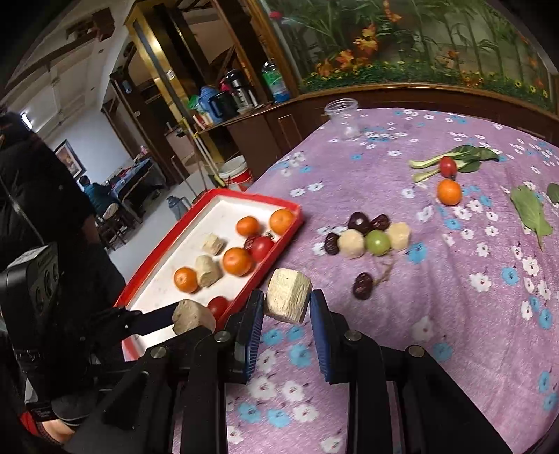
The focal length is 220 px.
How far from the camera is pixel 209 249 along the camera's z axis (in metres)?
0.298

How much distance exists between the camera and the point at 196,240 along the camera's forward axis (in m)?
0.347

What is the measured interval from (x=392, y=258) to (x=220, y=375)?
203 millimetres

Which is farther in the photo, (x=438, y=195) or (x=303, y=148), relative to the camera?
(x=303, y=148)

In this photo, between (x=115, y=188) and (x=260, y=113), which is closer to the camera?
(x=260, y=113)

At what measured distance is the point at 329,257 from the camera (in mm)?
246

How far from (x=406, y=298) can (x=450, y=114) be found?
544mm

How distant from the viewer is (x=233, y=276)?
0.858 ft

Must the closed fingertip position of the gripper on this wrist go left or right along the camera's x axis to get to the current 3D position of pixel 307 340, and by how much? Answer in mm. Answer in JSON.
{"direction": "right", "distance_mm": 20}

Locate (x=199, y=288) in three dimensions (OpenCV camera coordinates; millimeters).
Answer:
(-118, 66, 276)

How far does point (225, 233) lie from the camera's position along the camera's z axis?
0.335m

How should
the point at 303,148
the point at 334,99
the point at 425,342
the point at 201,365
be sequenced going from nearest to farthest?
the point at 201,365 → the point at 425,342 → the point at 303,148 → the point at 334,99

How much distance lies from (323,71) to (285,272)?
1424 millimetres

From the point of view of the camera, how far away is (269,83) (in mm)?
1163

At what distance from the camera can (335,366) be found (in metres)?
0.067

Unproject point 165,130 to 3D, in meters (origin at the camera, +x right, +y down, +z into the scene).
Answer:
(-2.872, -2.638, 4.102)

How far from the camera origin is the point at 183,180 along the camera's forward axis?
3.309 m

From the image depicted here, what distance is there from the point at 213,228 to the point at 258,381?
25.7 cm

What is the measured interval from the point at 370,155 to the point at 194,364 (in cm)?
41.2

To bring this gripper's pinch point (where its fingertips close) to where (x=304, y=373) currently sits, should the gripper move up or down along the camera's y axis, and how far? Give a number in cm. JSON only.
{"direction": "down", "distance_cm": 8.1}

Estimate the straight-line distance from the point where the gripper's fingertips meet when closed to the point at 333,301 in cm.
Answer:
9.3

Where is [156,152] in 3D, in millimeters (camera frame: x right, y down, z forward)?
(-2135, -1462, 2894)

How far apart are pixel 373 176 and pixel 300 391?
0.310 m

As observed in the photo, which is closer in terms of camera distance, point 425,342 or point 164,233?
point 425,342

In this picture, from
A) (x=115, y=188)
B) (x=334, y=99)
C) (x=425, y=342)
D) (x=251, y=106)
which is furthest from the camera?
(x=115, y=188)

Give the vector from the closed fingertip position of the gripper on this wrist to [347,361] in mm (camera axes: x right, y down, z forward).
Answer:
(22, 9, -60)

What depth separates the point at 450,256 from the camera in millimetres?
178
